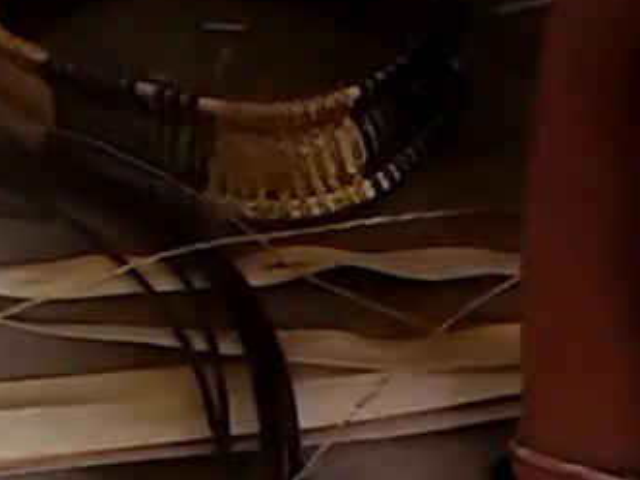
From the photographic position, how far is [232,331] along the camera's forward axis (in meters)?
0.709

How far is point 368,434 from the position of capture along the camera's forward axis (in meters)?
0.632

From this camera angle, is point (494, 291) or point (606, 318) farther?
point (494, 291)

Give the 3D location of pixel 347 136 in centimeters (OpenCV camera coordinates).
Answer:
(1.9, -7.3, 76.3)

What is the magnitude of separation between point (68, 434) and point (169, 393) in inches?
2.43

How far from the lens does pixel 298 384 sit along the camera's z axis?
2.181 ft

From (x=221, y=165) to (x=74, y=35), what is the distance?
316 millimetres

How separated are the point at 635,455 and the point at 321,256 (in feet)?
1.349

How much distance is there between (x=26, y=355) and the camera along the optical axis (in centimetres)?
70.3

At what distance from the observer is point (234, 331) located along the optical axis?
2.323 ft

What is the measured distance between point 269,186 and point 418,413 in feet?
0.689

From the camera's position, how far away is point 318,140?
0.754 meters

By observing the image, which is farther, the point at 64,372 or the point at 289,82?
the point at 289,82

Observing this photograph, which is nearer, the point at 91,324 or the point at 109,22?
the point at 91,324

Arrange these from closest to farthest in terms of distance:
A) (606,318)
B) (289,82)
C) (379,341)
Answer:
(606,318) → (379,341) → (289,82)

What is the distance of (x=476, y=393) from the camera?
0.650 meters

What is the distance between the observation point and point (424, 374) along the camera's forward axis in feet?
2.152

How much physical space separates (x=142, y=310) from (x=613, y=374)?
1.479 ft

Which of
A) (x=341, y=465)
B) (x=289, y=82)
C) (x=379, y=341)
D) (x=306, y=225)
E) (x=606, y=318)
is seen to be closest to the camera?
(x=606, y=318)

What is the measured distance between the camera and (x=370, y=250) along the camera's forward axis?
0.752 metres

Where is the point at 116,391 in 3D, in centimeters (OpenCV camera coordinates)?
(-12.3, 9.3, 68.6)

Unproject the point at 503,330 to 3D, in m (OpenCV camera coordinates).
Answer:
(0.115, 0.056, 0.672)

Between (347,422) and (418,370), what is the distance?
5.6 cm
